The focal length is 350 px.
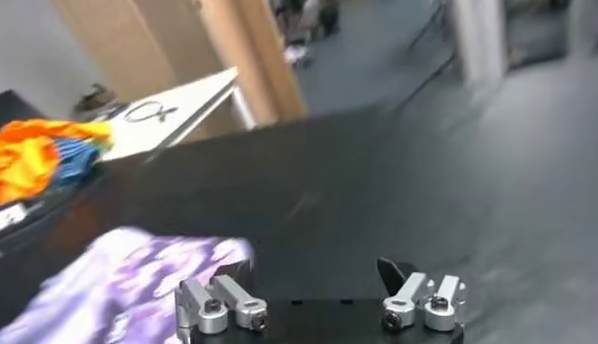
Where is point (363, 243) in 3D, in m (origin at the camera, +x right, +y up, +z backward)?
(0.063, -0.069, -0.334)

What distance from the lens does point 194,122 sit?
109.4cm

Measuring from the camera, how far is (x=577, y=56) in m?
1.187

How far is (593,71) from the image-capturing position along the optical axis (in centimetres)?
42.2

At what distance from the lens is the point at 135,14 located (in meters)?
1.997

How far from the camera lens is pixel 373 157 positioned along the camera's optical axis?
1.478ft

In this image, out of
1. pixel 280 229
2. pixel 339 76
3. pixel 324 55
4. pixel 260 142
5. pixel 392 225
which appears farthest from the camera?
pixel 324 55

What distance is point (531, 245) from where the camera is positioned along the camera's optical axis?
0.266 metres

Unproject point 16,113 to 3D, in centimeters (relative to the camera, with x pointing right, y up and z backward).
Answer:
(-102.8, 21.3, -124.7)

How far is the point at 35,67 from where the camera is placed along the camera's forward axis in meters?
3.431

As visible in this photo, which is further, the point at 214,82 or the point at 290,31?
the point at 290,31

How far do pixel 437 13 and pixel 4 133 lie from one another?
356.8 centimetres

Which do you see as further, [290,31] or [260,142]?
[290,31]

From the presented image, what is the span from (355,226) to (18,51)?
421.6cm

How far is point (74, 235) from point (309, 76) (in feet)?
10.956

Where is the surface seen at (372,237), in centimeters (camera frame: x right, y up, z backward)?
(7.2, -6.4, -33.5)

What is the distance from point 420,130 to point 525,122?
0.118 meters

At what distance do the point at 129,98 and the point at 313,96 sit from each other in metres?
1.525

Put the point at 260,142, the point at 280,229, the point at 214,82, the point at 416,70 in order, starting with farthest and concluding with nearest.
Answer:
1. the point at 416,70
2. the point at 214,82
3. the point at 260,142
4. the point at 280,229

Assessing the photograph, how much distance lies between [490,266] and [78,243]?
24.15 inches

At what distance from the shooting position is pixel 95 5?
79.23 inches

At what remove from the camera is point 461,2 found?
41.18 inches

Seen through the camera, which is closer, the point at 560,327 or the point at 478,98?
the point at 560,327
